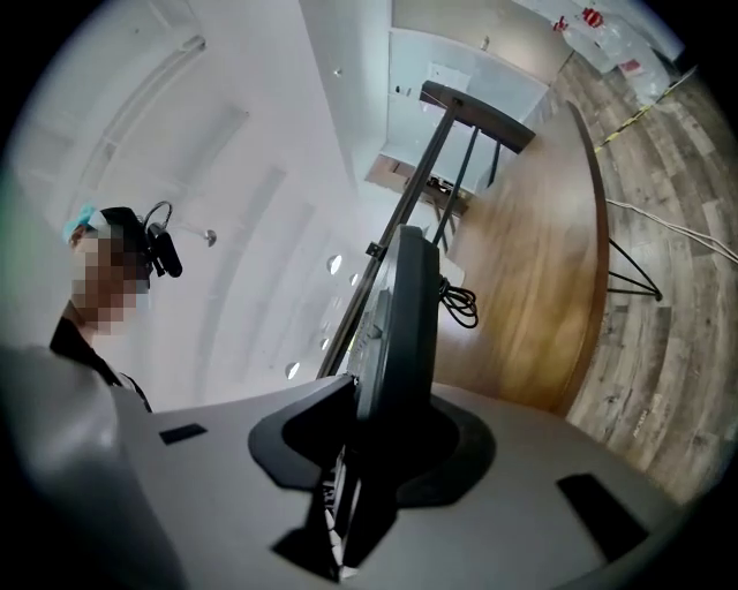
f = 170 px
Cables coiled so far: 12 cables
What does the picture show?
A fisheye view, tilted on its side, shows a gripper in front of a wooden table in a white room, with a person in headgear whose face is pixelated.

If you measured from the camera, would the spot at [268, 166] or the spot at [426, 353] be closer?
The spot at [426, 353]

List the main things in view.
Gripper, wooden table, black cable, person, wood-look floor, clear bottles

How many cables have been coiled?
So far, 12 cables have been coiled.

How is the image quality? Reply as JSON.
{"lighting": "bright", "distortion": "strong fisheye", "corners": "dark"}

